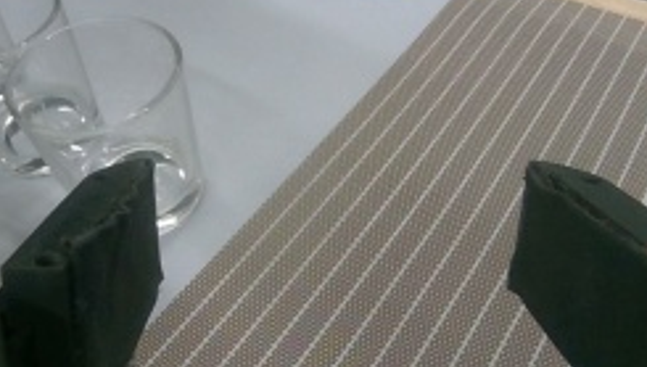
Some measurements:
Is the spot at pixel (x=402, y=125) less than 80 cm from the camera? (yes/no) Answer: Yes.
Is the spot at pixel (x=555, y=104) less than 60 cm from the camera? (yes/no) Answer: Yes.
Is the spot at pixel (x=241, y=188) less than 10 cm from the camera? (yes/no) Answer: No.
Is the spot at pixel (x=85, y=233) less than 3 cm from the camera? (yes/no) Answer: No.
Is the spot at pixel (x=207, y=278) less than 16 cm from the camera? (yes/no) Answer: No.
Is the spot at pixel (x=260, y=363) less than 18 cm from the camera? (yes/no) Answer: No.
